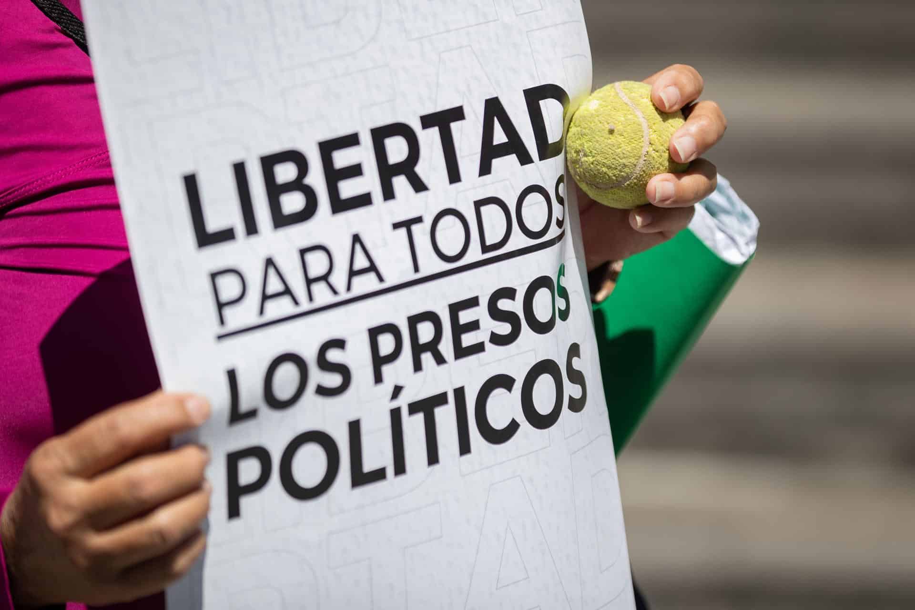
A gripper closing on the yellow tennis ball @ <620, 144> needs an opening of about 6.6 cm.
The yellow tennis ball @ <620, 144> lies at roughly 63.2 cm from the camera.
